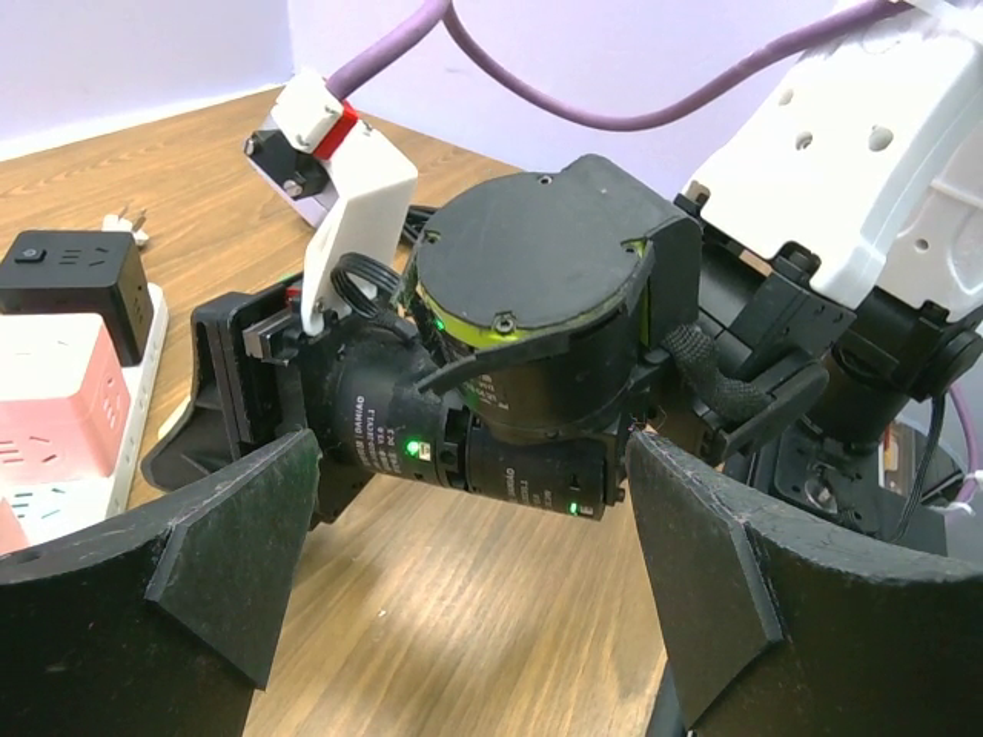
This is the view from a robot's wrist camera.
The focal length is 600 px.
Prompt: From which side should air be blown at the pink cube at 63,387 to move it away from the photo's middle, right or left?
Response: right

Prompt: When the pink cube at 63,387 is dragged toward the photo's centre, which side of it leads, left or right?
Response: right

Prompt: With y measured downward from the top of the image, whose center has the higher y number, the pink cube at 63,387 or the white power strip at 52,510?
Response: the white power strip

